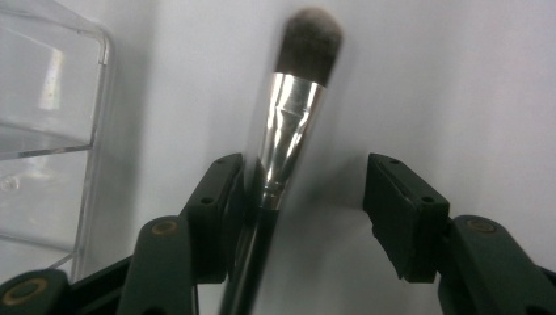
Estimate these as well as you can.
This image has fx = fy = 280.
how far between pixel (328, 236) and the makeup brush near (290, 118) 4.9cm.
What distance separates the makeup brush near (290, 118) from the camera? 8.8cm.
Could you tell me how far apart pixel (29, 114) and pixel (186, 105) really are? 5.5cm.
